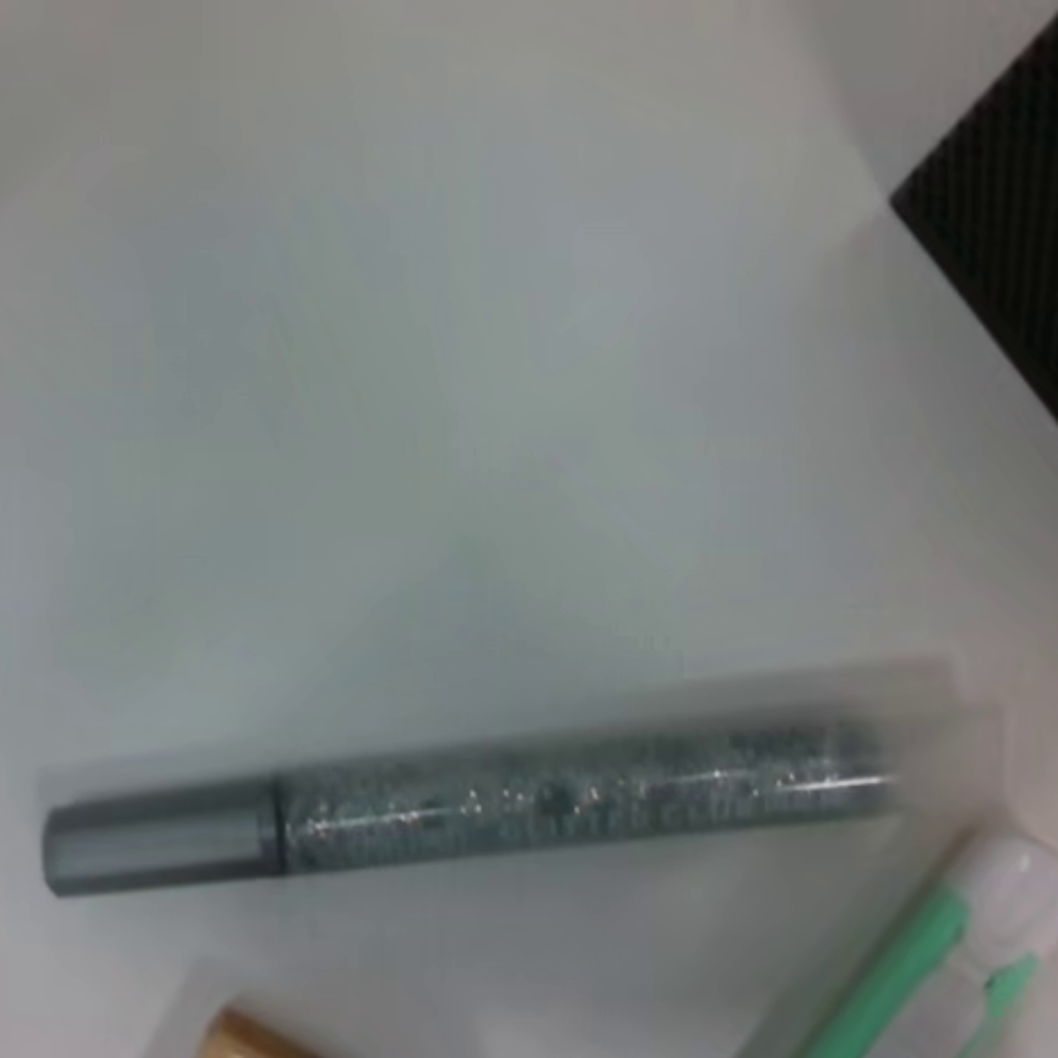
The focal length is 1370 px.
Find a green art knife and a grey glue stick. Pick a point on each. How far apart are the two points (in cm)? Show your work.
Green art knife: pixel (922, 977), depth: about 18.2 cm
Grey glue stick: pixel (493, 809), depth: about 18.7 cm
Difference in the image plane: about 6.0 cm
Depth difference = 18.7 - 18.2 = 0.5 cm
Straight-line distance = sqrt(difference in the image plane^2 + depth difference^2) = sqrt(6.0^2 + 0.5^2) = 6.0 cm
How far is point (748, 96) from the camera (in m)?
0.205
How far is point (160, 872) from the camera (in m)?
0.187
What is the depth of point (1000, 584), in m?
0.197
